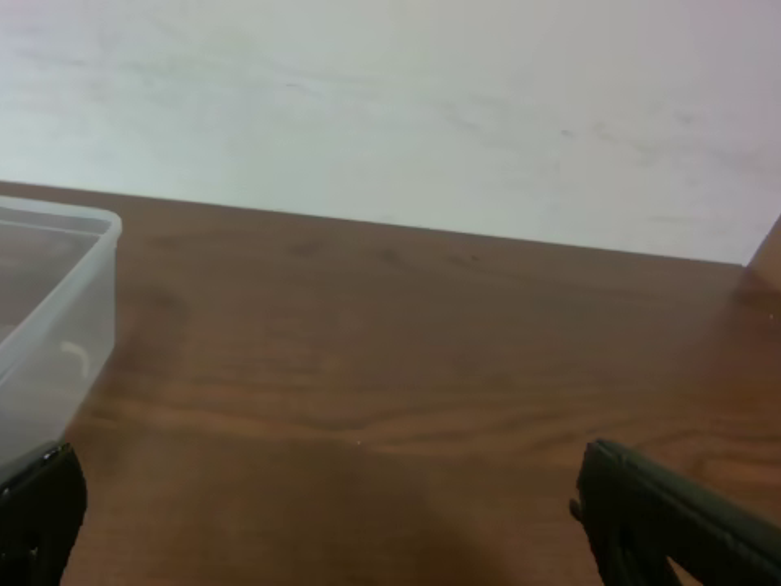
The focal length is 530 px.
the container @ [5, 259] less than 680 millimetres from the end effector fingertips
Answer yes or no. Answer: Yes
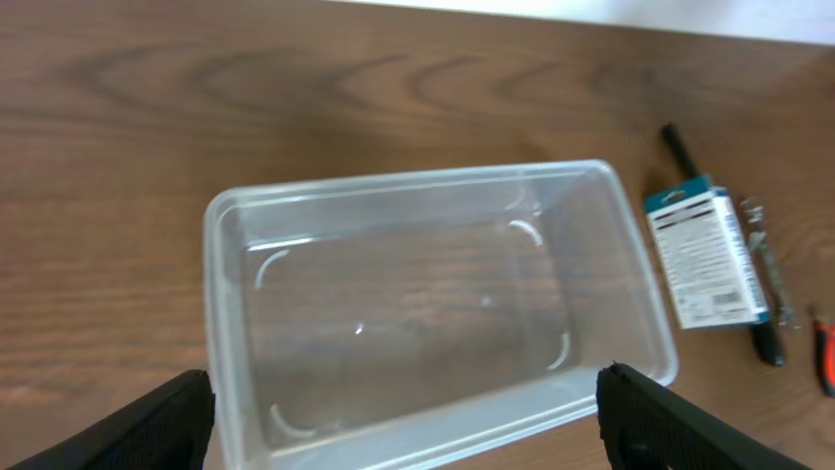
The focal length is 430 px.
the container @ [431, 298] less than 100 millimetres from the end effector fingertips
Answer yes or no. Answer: No
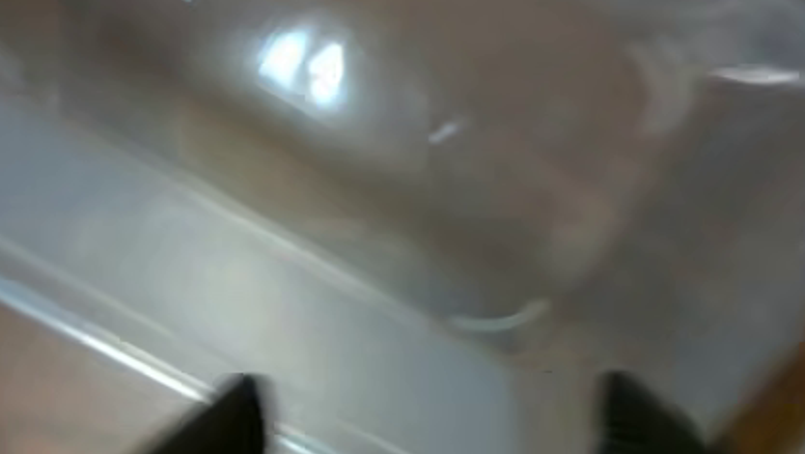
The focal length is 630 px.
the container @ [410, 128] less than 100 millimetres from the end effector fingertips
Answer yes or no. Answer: No
